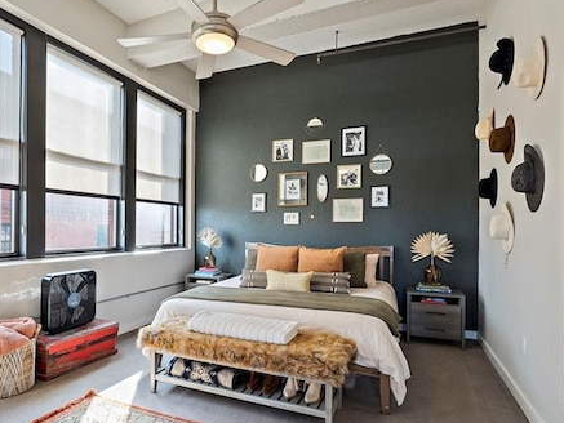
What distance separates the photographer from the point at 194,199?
17.2 feet

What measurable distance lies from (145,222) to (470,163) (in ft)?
12.9

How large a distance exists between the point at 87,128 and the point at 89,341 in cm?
215

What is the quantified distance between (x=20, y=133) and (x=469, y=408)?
412 centimetres

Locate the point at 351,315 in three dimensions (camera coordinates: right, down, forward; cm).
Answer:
(48, 75, 258)

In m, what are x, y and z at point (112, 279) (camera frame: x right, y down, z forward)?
(-1.84, 0.74, 3.63)

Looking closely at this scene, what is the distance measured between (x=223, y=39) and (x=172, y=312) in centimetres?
211

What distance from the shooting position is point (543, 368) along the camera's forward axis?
2.22 meters

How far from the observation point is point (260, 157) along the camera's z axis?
4975 mm

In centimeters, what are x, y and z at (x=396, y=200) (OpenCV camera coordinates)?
(135, -12, 445)

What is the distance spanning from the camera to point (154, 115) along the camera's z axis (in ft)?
15.3

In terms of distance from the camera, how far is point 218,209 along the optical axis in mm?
5137

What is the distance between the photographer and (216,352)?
2317 millimetres

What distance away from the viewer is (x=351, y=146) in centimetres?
462

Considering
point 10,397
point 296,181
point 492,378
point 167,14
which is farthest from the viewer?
point 296,181

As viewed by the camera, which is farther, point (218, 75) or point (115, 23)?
point (218, 75)

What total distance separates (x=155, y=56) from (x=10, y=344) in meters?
2.93

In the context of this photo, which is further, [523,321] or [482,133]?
[482,133]

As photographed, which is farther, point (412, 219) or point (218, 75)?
point (218, 75)

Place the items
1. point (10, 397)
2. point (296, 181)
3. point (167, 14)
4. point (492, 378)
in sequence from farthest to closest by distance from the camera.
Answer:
point (296, 181), point (167, 14), point (492, 378), point (10, 397)

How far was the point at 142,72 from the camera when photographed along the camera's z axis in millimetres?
4112

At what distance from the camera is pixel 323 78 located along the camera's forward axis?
477 centimetres

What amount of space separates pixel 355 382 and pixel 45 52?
12.9ft
